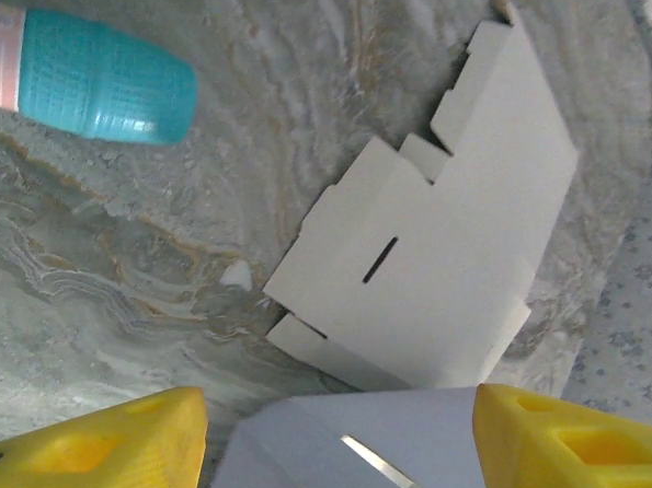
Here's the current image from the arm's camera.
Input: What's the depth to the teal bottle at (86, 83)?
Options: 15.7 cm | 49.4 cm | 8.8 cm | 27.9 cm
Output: 15.7 cm
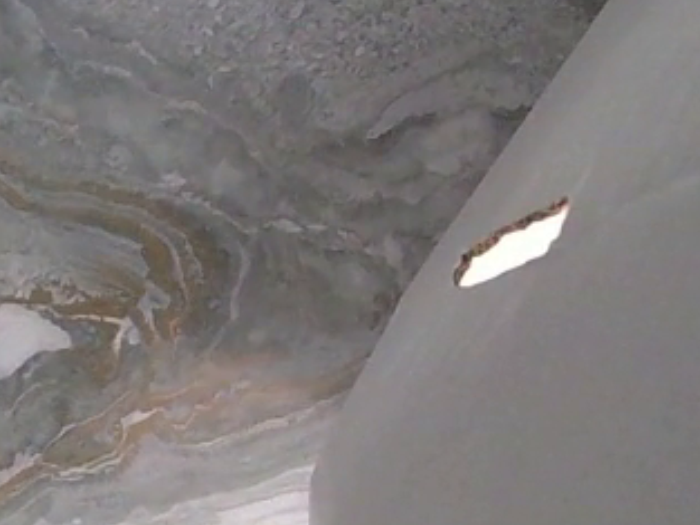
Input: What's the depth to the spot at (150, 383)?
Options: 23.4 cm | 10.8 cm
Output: 23.4 cm
